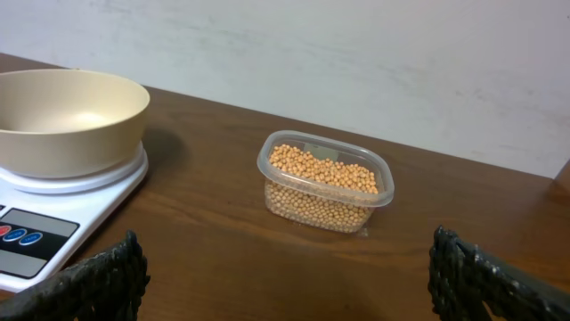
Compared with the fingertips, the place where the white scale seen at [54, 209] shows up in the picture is higher.
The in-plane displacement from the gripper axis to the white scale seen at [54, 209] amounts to 0.217 m to the left and 0.086 m down.
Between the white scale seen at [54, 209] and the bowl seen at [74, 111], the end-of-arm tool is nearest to the white scale.
